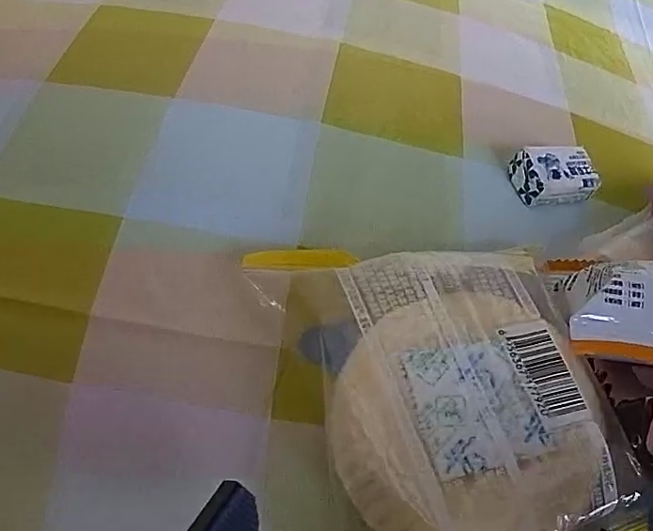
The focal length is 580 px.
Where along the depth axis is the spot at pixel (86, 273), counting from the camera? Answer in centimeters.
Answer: 16.5
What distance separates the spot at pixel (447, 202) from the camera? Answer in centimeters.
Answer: 20.6
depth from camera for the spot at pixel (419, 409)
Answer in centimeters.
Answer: 12.2
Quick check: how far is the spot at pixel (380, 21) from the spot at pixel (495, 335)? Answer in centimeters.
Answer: 18.8
